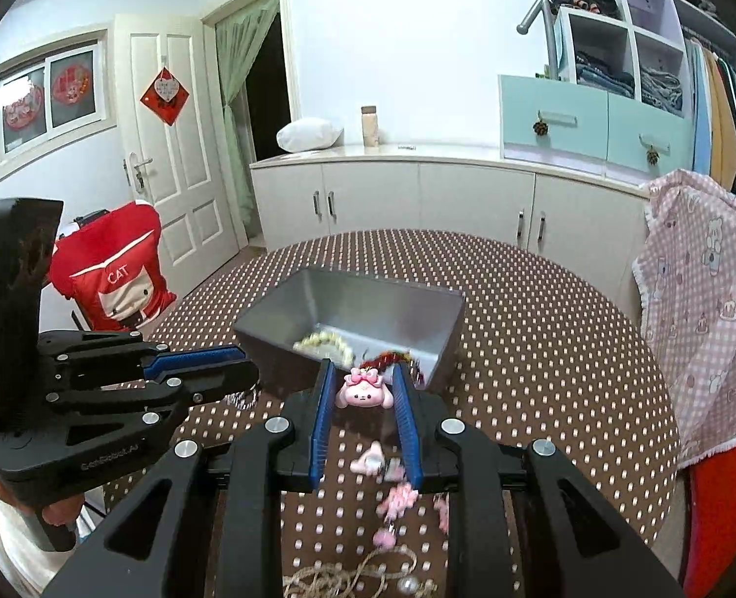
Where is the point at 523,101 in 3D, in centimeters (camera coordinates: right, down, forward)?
(48.5, -60.7, 70.1)

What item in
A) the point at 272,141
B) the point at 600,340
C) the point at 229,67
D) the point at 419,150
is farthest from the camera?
the point at 272,141

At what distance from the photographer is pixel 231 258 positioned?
2.203 m

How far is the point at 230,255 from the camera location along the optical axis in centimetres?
218.8

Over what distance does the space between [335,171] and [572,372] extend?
1017 millimetres

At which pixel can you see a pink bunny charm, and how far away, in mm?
(363, 392), 115 mm

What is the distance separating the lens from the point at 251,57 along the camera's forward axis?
1.459 m

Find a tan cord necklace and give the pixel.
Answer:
(354, 583)

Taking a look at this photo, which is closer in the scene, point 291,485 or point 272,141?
point 291,485

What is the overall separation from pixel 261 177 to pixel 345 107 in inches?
22.86

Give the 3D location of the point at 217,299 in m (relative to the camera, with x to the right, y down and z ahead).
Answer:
(-0.193, 0.001, 0.357)

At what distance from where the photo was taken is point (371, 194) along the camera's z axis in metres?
1.020

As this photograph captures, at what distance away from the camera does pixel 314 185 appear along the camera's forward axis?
3.612ft

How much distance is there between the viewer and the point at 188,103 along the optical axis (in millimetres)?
1450

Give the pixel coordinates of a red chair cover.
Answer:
[113, 274]

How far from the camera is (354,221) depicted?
111.1 centimetres

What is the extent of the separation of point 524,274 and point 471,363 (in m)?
0.177

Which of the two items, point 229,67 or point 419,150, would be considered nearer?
point 419,150

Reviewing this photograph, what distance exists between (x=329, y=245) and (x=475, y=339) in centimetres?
28.1

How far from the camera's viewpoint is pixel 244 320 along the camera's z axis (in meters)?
0.207
